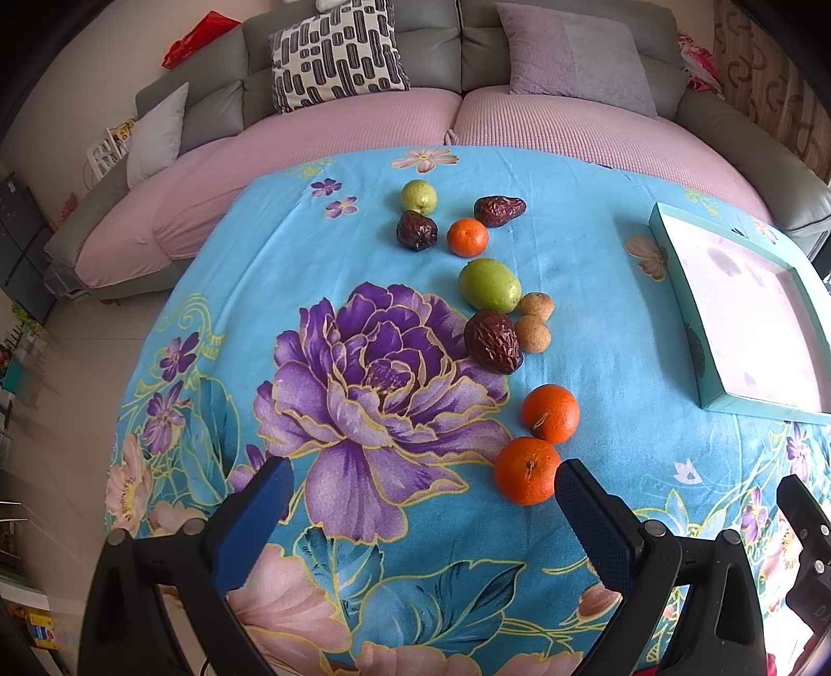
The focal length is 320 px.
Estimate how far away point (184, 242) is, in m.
0.601
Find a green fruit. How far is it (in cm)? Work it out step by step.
Position in the image: (486, 282)
Endpoints: (458, 280), (521, 289)
Apparent size = √((521 − 458)² + (289 − 280)²) = 64 px
True size ≈ 4.7 cm
Depth = focal length × true size / apparent size = 320 × 4.7 / 64 = 23.5 cm
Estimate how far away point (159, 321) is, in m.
0.274
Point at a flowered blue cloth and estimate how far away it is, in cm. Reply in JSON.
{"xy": [310, 341], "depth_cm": 24.0}
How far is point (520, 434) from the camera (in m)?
0.192
